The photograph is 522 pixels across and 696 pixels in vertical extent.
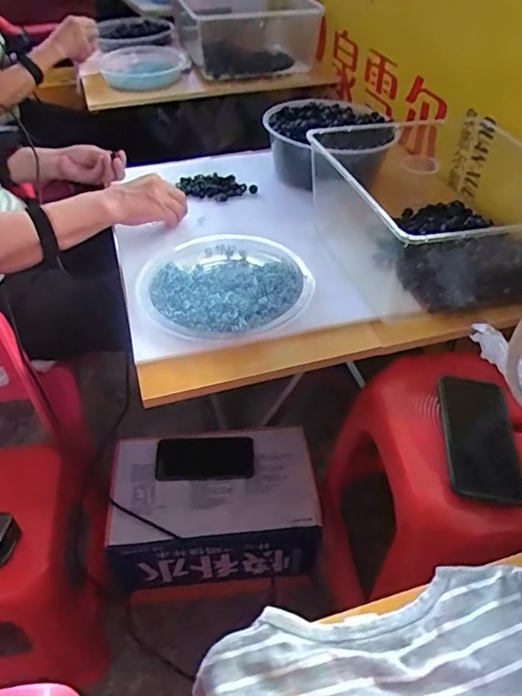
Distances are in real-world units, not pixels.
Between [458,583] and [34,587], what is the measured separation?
0.553 metres

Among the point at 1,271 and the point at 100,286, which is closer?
the point at 1,271

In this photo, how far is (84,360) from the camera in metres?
1.184

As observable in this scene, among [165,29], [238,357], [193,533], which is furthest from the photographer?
[165,29]

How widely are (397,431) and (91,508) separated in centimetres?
59.3

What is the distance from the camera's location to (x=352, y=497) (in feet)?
3.219

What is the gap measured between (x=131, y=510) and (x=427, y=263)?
1.883 feet

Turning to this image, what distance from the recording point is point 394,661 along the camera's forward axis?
36.9 cm

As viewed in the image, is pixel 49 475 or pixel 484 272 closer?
pixel 484 272

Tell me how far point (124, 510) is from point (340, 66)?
3.661ft

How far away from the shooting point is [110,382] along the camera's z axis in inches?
48.38

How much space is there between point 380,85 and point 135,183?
601 mm

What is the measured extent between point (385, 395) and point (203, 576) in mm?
440

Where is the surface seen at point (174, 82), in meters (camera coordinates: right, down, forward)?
(-0.191, -0.586, 1.179)

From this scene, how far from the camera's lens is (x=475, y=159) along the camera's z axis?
87.4 cm

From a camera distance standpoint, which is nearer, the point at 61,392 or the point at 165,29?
the point at 61,392

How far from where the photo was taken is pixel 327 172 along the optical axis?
81.3 cm

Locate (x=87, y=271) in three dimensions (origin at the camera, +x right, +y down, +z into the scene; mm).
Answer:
(-272, -120, 836)

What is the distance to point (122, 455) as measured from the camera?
0.893m

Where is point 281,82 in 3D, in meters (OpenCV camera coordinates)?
(0.049, -0.619, 1.245)

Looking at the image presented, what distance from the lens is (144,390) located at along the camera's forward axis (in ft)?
1.990

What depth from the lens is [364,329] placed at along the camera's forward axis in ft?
2.262

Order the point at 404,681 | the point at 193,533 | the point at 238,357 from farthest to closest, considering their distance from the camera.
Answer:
the point at 193,533 > the point at 238,357 > the point at 404,681
